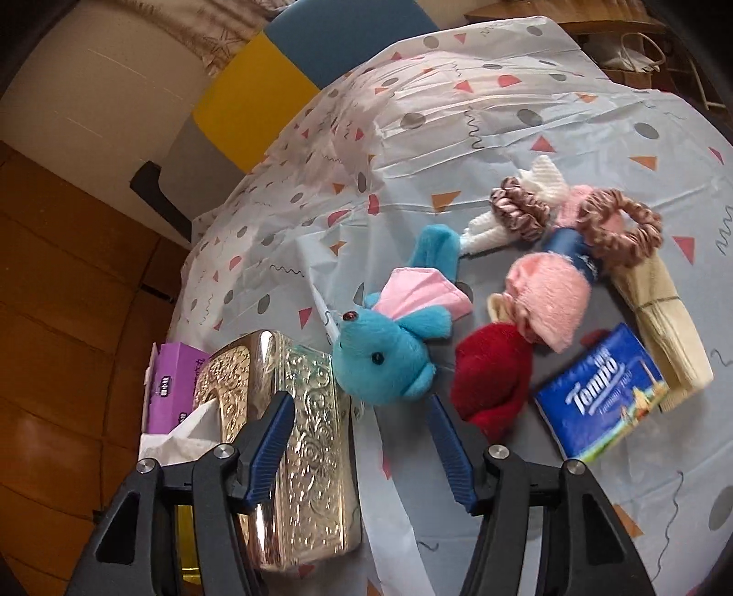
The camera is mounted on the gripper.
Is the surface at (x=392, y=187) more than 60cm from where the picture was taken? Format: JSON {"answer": false}
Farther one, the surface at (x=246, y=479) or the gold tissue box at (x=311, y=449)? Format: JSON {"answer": "gold tissue box at (x=311, y=449)"}
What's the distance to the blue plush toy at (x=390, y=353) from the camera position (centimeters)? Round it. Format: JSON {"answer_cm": 18}
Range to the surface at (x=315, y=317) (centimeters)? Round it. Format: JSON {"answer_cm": 31}
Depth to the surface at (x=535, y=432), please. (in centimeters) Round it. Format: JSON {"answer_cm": 14}
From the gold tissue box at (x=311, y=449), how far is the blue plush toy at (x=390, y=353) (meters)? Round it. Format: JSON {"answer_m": 0.08}
